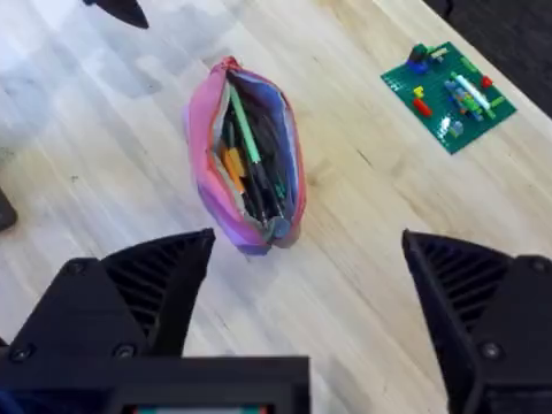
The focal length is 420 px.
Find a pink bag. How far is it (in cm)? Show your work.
Position in the image: (251, 235)
Opposite edges: (226, 58), (264, 253)
Span in the image = sqrt((264 - 226)^2 + (253 - 58)^2) = 199 px
Actual span ≈ 22.6 cm
Depth = focal length * actual span / span in the image = 420 * 22.6 / 199 = 47.7 cm
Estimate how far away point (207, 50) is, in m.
0.594
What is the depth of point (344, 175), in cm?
55.0
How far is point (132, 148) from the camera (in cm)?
50.8
